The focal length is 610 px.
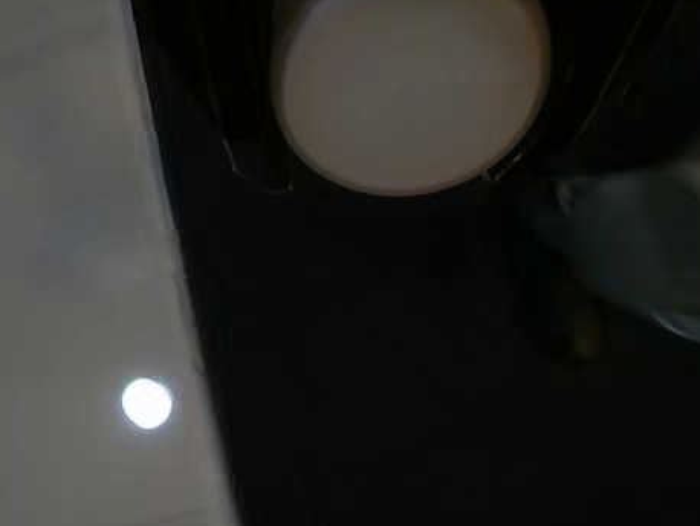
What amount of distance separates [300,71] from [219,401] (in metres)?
0.593

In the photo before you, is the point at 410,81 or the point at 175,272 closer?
the point at 410,81

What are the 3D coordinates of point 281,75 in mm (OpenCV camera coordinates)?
(-9, -23, 76)

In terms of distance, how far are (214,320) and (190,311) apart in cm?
3.5

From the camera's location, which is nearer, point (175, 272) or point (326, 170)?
point (326, 170)

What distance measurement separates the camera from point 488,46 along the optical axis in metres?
0.074

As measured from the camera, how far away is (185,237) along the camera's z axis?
0.644m

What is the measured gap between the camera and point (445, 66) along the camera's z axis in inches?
2.98

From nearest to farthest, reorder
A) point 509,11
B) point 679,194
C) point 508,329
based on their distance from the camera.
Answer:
1. point 509,11
2. point 679,194
3. point 508,329

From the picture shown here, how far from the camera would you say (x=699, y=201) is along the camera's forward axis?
271 mm

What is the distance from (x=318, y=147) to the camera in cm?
8.4

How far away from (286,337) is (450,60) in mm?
563

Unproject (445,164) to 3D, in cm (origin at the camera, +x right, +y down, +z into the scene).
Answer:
(1.3, -1.4, 8.7)

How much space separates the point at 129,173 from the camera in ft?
2.027

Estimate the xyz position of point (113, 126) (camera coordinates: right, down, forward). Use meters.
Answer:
(-0.246, -0.143, 0.627)

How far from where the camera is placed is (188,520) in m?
0.603

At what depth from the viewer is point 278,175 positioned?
90mm

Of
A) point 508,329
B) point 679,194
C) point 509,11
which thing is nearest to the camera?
point 509,11

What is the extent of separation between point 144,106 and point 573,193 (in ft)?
1.453

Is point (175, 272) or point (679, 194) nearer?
point (679, 194)

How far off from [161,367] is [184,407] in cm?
4.6

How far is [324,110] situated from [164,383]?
1.882 feet

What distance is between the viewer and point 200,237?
25.25 inches
